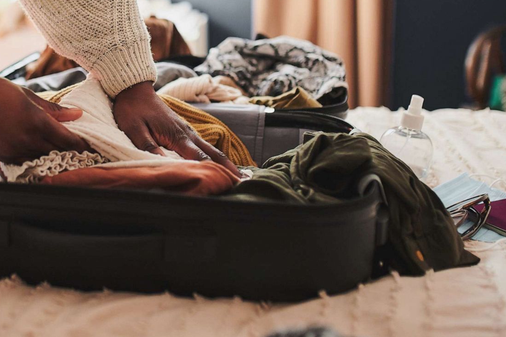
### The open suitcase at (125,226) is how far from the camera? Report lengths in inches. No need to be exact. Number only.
37

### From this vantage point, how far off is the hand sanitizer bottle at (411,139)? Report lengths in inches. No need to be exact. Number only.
53

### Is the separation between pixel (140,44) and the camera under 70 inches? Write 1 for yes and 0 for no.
1

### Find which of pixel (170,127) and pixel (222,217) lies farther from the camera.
pixel (170,127)

